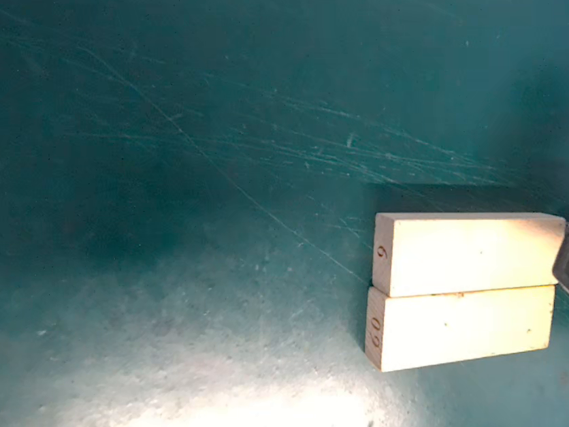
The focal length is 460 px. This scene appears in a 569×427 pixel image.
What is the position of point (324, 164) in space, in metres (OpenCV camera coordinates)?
(0.015, -0.015, 0.152)

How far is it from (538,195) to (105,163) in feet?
0.524

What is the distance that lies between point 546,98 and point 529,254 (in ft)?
0.197

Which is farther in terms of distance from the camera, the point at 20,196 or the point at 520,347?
the point at 520,347

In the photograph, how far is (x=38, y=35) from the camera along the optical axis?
5.07 inches

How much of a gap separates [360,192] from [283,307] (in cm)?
4.5

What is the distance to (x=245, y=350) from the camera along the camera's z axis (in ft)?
0.511

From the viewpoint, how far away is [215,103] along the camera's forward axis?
0.141 m

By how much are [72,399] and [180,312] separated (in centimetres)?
3.7

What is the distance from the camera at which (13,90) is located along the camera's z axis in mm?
130

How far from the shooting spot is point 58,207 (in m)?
0.136

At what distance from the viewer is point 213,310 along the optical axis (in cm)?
15.1

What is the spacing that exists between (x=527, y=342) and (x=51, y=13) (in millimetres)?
184

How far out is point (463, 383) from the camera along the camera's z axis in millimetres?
181

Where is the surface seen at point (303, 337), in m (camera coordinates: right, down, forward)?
(0.008, 0.040, 0.160)

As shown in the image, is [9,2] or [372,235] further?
[372,235]

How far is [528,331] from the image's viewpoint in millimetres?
165

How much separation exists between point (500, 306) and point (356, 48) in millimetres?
101

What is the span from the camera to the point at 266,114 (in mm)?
145

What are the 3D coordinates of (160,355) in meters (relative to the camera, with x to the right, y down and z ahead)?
(-0.037, 0.041, 0.149)
